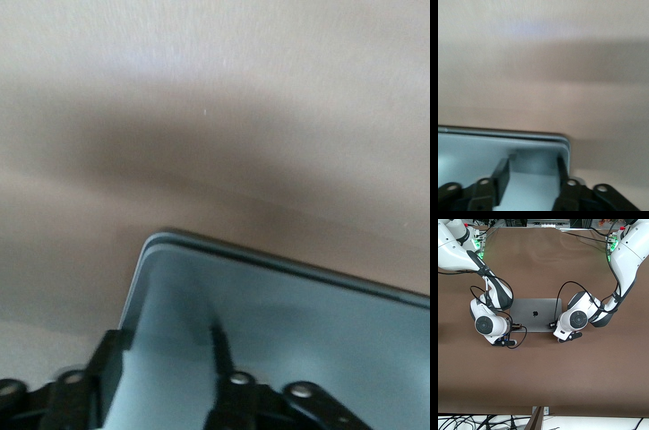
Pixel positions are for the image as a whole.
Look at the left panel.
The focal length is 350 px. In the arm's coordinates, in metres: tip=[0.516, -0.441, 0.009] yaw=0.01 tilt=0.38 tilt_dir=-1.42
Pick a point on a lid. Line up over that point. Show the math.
Lid: at (301, 341)
Where the gripper would land: (165, 339)
Error right in the image ~ 0.069 m
Error up in the image ~ -0.008 m
Image right, in the arm's axes = (cos(yaw), sin(yaw)) = (cos(0.01), sin(0.01)) = (1.000, 0.010)
Image up, in the arm's axes = (-sin(yaw), cos(yaw)) = (-0.010, 1.000)
Move = error right * image right + error up * image up = 0.069 * (1.000, 0.010) + (-0.008) * (-0.010, 1.000) = (0.069, -0.007) m
Goal = tip + move = (0.516, -0.441) + (0.069, -0.007) = (0.585, -0.448) m
Distance to move = sqrt(0.069**2 + (-0.007)**2) = 0.069 m
Lined up before the move (within 0.02 m)? 0.069 >= 0.02, so no
